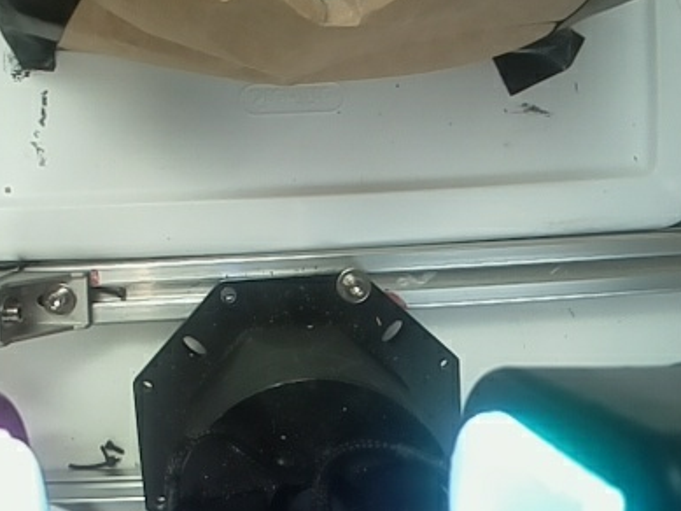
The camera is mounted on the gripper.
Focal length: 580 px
Q: Using depth, how far is point column 198, row 156 from the aluminium rail at column 168, row 289?
A: 7 centimetres B: 4 centimetres
A: A
Q: What distance is the aluminium rail at column 168, row 289 from the camera at?
A: 73 centimetres B: 30 centimetres C: 113 centimetres D: 47 centimetres
A: B
Q: What's the depth to point column 79, row 27?
A: 45 centimetres B: 99 centimetres C: 20 centimetres
A: C
Q: i need the depth for point column 198, row 156
A: 18 centimetres B: 11 centimetres C: 28 centimetres
A: C
Q: Point column 293, row 126 is how far from the camera?
A: 6 centimetres B: 13 centimetres C: 29 centimetres
A: C
Q: If you stretched a string from point column 154, row 216 straight to point column 387, row 189, how long would it be?
A: 12 centimetres B: 6 centimetres
A: A
Q: Checking: how far is point column 387, row 189 from my camera right now?
A: 8 centimetres B: 15 centimetres C: 30 centimetres D: 59 centimetres
A: C
Q: If you measured straight from point column 293, row 126 to point column 79, row 27 with a ruler, what would you get?
A: 49 centimetres B: 12 centimetres C: 24 centimetres D: 99 centimetres
A: B
